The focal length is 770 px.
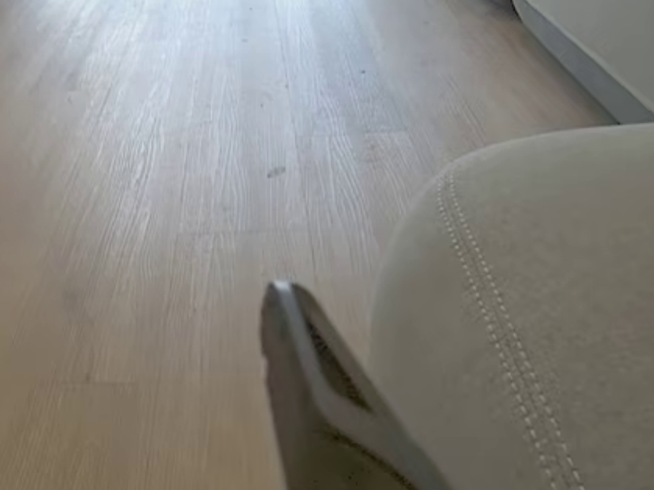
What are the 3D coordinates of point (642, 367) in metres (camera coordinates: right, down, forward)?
(0.115, 0.045, 0.338)

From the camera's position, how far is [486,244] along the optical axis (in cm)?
44.1

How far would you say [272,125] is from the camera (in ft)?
4.27

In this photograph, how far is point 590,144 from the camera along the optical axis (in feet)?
1.60

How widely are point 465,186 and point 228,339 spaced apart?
0.44 metres

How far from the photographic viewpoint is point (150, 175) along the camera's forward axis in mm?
1157

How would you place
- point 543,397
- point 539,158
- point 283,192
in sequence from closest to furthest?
point 543,397
point 539,158
point 283,192

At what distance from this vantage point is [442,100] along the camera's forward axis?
1361 millimetres

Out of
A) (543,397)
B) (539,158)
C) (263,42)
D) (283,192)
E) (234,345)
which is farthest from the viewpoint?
(263,42)

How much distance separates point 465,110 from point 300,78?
0.30 meters

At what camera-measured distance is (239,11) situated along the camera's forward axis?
1.82m

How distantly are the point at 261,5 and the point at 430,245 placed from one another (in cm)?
150.7

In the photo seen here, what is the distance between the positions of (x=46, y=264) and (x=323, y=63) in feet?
2.52

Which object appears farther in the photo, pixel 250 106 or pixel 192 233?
pixel 250 106

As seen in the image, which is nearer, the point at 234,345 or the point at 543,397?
the point at 543,397

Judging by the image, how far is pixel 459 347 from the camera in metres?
0.42

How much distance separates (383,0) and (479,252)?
149.2 centimetres

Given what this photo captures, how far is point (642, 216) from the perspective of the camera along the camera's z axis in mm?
418

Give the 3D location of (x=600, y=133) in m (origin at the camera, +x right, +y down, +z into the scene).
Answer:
(0.155, -0.067, 0.505)

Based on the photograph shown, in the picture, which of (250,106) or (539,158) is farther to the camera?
(250,106)

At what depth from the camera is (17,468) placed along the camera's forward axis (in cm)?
69.8

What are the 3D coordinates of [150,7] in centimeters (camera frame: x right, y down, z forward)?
(-43.2, -60.3, 188.1)

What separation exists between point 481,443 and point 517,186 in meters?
0.16
